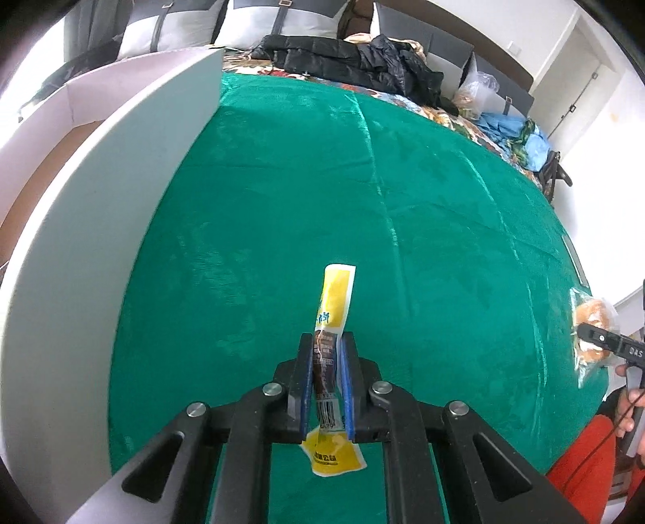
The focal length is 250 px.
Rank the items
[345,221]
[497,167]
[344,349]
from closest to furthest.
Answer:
[344,349]
[345,221]
[497,167]

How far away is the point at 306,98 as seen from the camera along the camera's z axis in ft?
1.114

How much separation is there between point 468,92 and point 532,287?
117.3 cm

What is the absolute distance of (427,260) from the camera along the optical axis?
22.3 cm

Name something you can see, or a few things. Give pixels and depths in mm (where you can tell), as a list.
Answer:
- green cloth (403, 201): 257 mm
- black jacket (355, 56)
- yellow snack packet (336, 294): 115 mm
- white open box (80, 242)
- bun (592, 318)

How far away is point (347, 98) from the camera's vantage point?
1.256 ft

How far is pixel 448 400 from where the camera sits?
0.160 m

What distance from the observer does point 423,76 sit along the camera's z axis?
622mm

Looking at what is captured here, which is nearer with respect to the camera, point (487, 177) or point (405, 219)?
point (405, 219)

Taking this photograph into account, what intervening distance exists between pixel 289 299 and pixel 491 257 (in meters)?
0.254

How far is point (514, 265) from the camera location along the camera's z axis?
273 mm

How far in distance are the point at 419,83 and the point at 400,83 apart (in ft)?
0.245

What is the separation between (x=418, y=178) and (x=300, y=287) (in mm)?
228

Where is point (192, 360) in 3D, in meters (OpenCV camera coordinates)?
(-0.082, 0.052, 0.131)

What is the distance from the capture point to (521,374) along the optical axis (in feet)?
0.633

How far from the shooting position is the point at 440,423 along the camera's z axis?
6.2cm

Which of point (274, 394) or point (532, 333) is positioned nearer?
point (274, 394)

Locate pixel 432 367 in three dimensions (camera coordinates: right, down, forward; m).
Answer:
(0.083, 0.071, 0.171)
